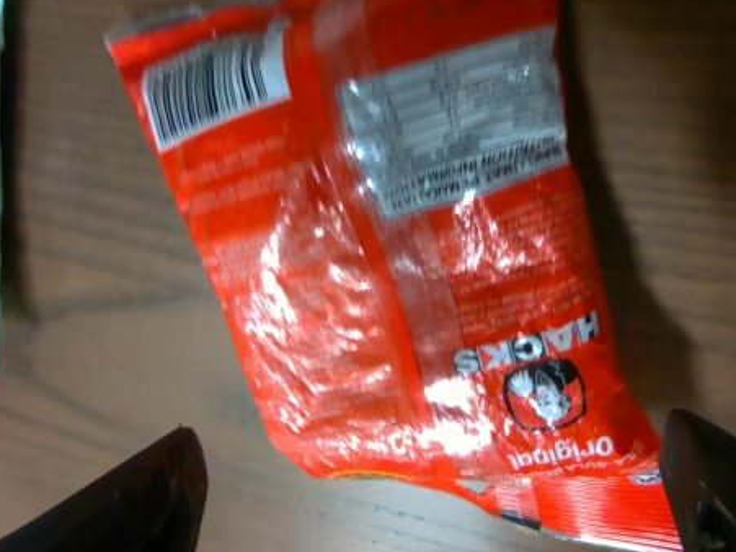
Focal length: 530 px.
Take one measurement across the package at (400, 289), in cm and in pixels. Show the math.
Real size ≈ 8.7 cm
Endpoints: (231, 328), (592, 247)
Size in pixels = sqrt((592 - 231)^2 + (328 - 247)^2) = 370 px
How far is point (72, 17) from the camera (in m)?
0.140
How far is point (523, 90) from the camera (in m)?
0.103
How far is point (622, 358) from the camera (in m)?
0.151
